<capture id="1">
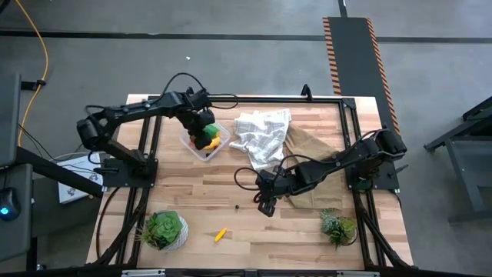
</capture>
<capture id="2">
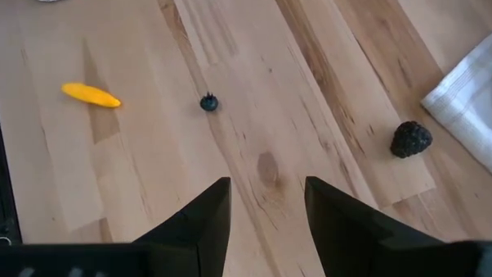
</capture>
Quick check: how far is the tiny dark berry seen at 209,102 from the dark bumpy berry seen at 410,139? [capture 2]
154mm.

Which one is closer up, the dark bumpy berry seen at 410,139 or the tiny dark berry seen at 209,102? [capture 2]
The dark bumpy berry.

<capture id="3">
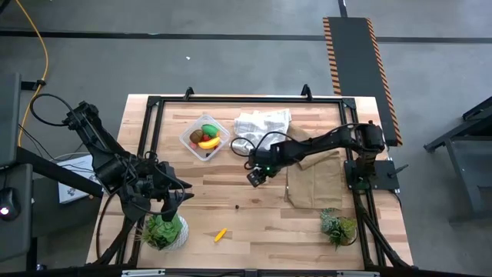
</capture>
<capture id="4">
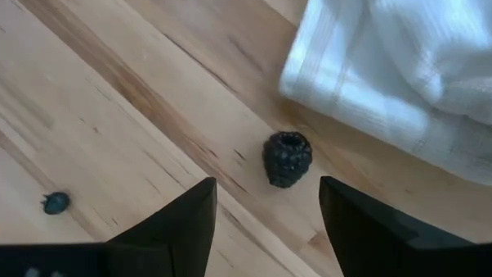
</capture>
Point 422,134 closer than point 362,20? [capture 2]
Yes.

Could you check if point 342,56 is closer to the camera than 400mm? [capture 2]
Yes.

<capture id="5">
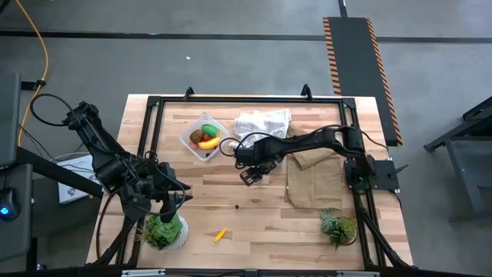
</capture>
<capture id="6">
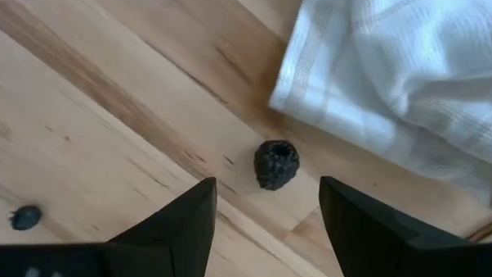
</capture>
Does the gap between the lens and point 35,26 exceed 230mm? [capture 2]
Yes.

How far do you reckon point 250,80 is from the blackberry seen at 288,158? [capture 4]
44mm.

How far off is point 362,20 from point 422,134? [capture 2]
107mm.

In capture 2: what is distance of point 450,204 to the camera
185mm.

